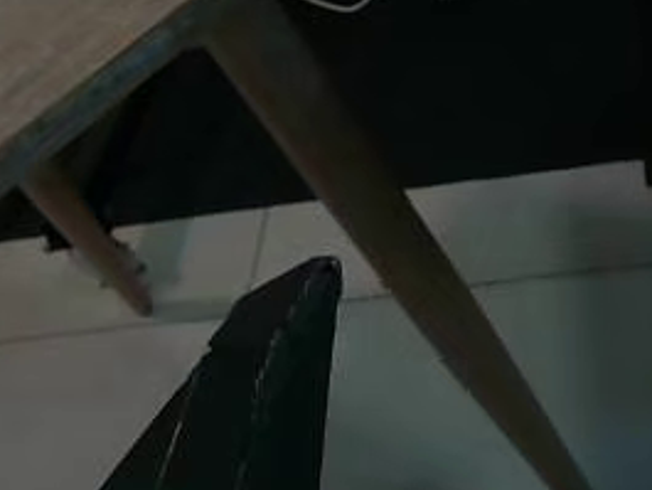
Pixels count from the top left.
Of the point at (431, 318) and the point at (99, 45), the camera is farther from the point at (431, 318).
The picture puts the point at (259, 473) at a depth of 0.08 metres.
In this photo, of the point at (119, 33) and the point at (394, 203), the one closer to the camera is the point at (119, 33).
